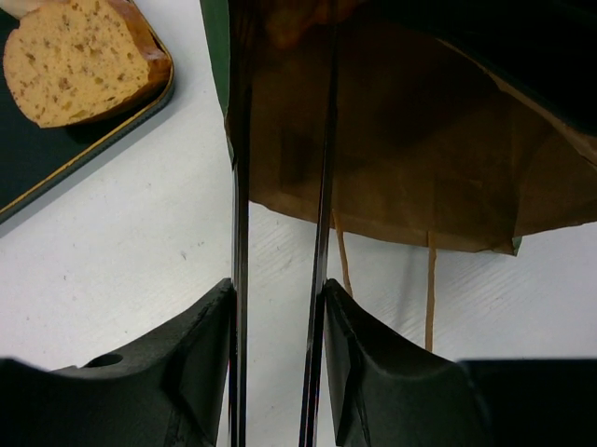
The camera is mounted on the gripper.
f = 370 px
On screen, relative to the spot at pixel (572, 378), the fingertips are higher.
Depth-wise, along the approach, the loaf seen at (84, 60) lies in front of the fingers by 0.19 m.
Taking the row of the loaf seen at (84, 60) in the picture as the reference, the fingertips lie below it.
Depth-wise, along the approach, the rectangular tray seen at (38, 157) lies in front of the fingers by 0.16 m.
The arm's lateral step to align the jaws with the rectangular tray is 0.21 m to the left.
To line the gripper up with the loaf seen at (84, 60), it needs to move 0.15 m to the left.
